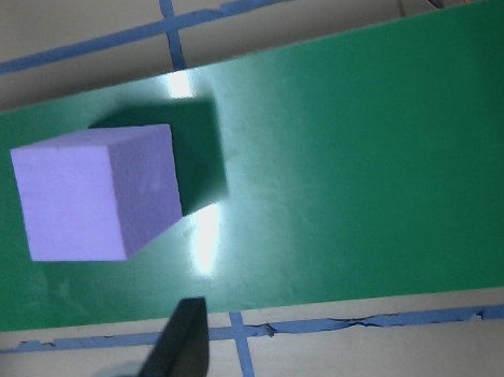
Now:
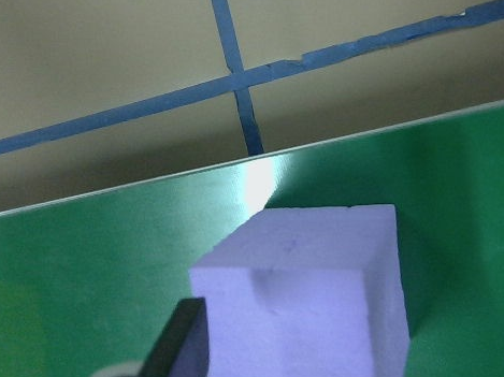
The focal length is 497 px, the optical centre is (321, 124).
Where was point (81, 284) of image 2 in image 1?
hidden
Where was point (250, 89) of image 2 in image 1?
[179, 31]
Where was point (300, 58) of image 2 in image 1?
[218, 7]
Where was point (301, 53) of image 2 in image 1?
[219, 3]
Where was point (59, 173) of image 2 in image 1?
[20, 99]
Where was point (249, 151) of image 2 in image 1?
hidden
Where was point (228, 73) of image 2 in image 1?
[162, 18]
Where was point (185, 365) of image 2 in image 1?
on the gripper
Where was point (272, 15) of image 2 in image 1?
out of view
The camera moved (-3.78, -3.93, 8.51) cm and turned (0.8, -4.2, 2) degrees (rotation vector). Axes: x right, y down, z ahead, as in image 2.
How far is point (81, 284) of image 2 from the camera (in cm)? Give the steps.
Same point in image 1: hidden, so can't triangulate
Estimated depth ≈ 25.2 cm
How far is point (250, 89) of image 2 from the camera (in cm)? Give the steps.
Same point in image 1: (179, 31)
Lens distortion: small
Without the rotation = (179, 31) rotated by (-0.8, 4.2, -2) degrees = (215, 44)
Shift in y = 44 - 89 = -45 px
Pixels from centre = 44 - 124 = -80 px
Depth = (focal length * move down - pixels from centre * move ahead) / shift = (497 * (-3.93) - (-80) * 8.51) / (-45) = (-1953.21 - (-680.8)) / (-45) = -1272.41 / (-45) = 28.3 cm
